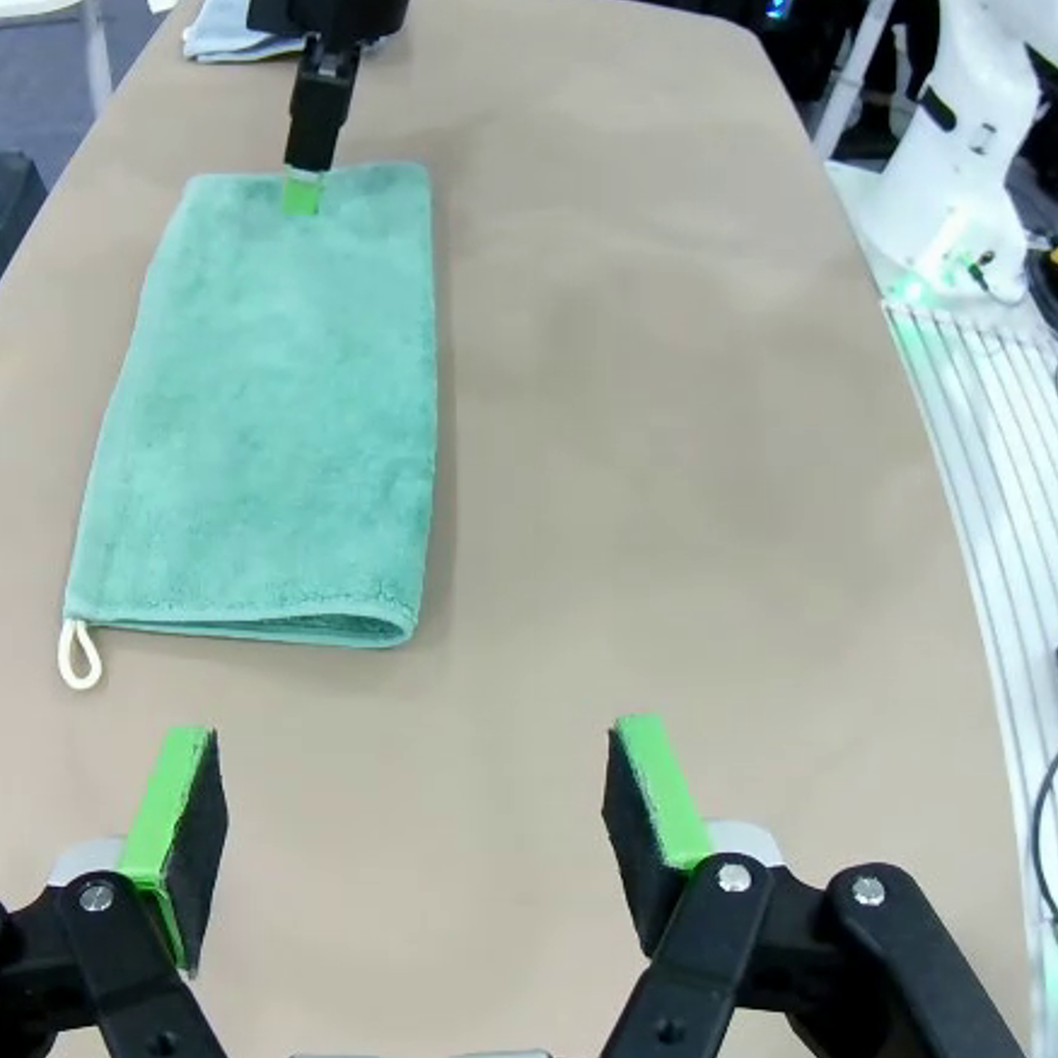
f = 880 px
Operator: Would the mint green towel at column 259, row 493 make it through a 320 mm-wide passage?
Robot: Yes
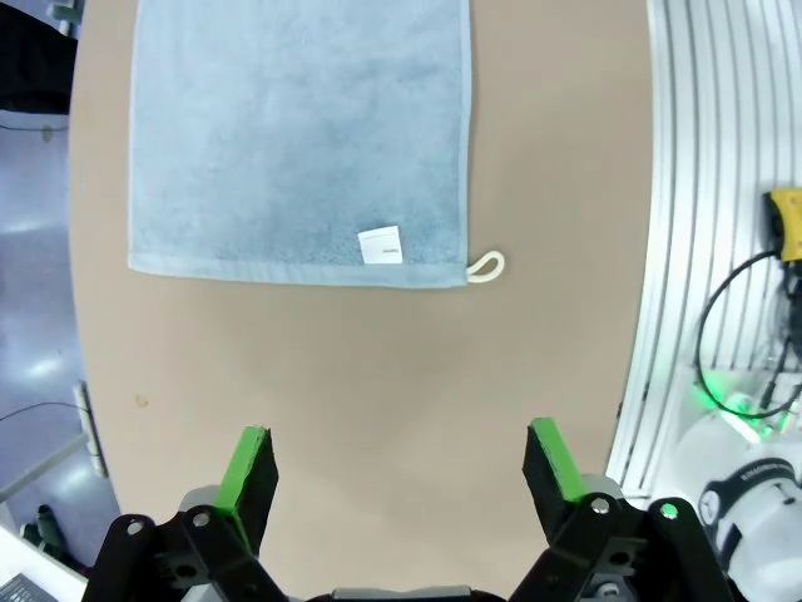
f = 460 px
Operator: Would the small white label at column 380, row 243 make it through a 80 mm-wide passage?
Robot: Yes
